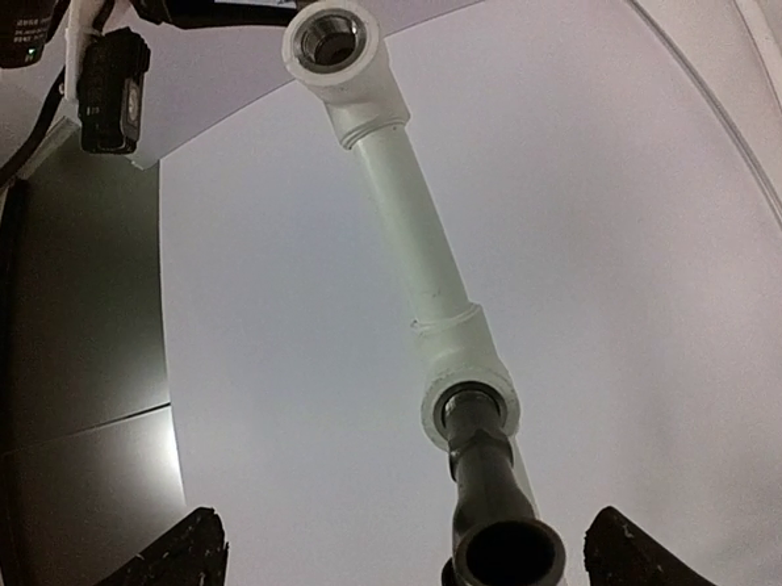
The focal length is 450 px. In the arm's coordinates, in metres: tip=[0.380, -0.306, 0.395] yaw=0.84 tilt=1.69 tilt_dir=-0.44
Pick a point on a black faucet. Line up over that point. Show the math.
Black faucet: at (489, 493)
Going straight down, the gripper lands at: (472, 524)
Gap right in the image ≈ -0.001 m
Gap up in the image ≈ -0.006 m (measured parallel to the ground, though from here the point appears above the landing spot)
Image right, in the arm's axes = (cos(yaw), sin(yaw)) = (cos(0.84), sin(0.84)) = (0.667, 0.745)
Image up, in the arm's axes = (-sin(yaw), cos(yaw)) = (-0.745, 0.667)
Move = gap right × image right + gap up × image up = -0.001 × (0.667, 0.745) + (-0.006) × (-0.745, 0.667) = (0.004, -0.005) m
Goal = tip + move = (0.380, -0.306) + (0.004, -0.005) = (0.384, -0.311) m
Distance to move = √(0.004² + (-0.005)²) = 0.006 m
Already lined up (within 0.02 m)? 0.006 < 0.02, so yes
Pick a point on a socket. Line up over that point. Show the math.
Socket: at (461, 355)
Going straight down, the gripper lands at: (472, 524)
Gap right in the image ≈ 0.037 m (measured parallel to the ground, though from here the point appears left of the landing spot)
Gap up in the image ≈ -0.081 m (measured parallel to the ground, though from here the point appears above the landing spot)
Image right, in the arm's axes = (cos(yaw), sin(yaw)) = (cos(0.84), sin(0.84)) = (0.667, 0.745)
Image up, in the arm's axes = (-sin(yaw), cos(yaw)) = (-0.745, 0.667)
Move = gap right × image right + gap up × image up = 0.037 × (0.667, 0.745) + (-0.081) × (-0.745, 0.667) = (0.085, -0.026) m
Goal = tip + move = (0.380, -0.306) + (0.085, -0.026) = (0.465, -0.332) m
Distance to move = √(0.085² + (-0.026)²) = 0.089 m
Already lined up (within 0.02 m)? 0.089 ≥ 0.02, so no
